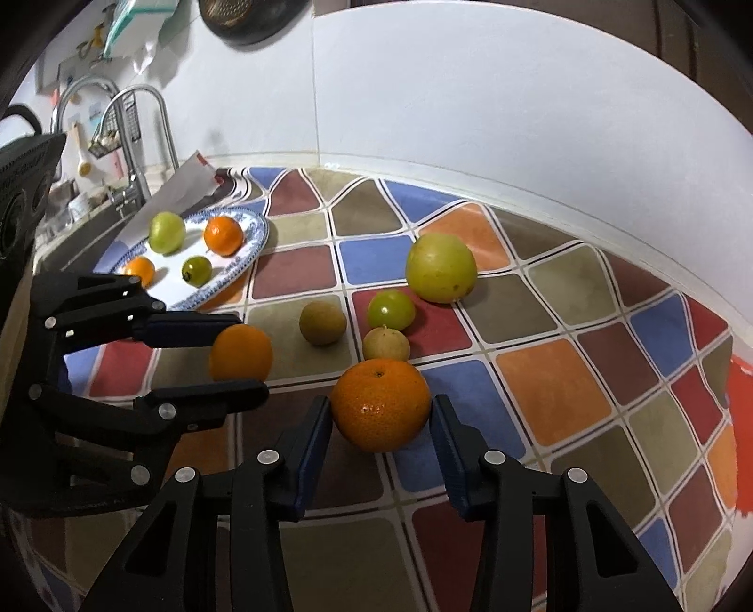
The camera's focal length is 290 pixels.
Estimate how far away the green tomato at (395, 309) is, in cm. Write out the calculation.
Real size ≈ 3.0 cm
Edges: (367, 307), (416, 312)
Size in pixels = √((416 − 367)² + (312 − 307)²) = 49 px
Depth = focal length × real size / size in pixels = 290 × 3.0 / 49 = 17.8 cm
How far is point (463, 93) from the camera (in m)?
0.192
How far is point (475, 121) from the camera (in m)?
0.207
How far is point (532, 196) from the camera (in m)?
0.226
